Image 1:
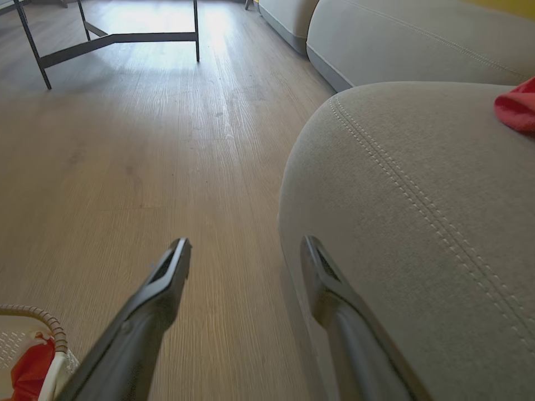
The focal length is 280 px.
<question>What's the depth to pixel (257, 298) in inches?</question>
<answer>Depth: 19 inches.</answer>
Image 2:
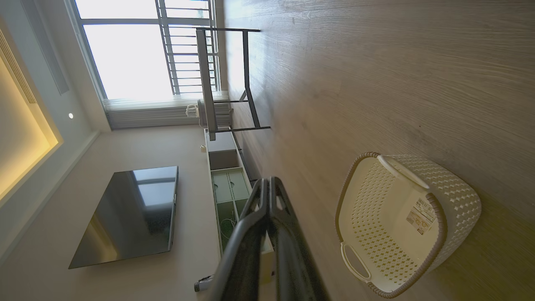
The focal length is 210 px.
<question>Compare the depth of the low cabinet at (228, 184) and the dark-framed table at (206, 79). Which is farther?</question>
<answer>It would be the low cabinet.</answer>
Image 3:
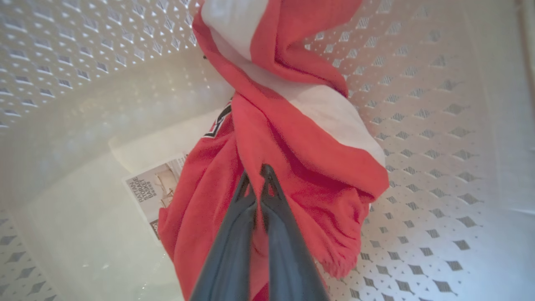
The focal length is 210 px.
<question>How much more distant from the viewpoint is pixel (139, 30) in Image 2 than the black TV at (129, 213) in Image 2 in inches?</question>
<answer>45 inches, approximately.</answer>
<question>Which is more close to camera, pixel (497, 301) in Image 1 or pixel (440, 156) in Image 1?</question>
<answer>It's pixel (497, 301) in Image 1.</answer>
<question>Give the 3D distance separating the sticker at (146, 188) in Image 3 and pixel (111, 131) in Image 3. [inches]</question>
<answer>My estimate is 2 inches.</answer>
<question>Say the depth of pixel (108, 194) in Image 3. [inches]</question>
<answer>Maybe 6 inches.</answer>
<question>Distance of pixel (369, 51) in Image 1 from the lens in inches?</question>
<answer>34 inches from the camera.</answer>
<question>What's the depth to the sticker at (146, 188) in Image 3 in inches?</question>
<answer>Close to 7 inches.</answer>
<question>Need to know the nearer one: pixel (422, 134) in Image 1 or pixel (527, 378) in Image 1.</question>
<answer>Pixel (527, 378) in Image 1, it seems.</answer>
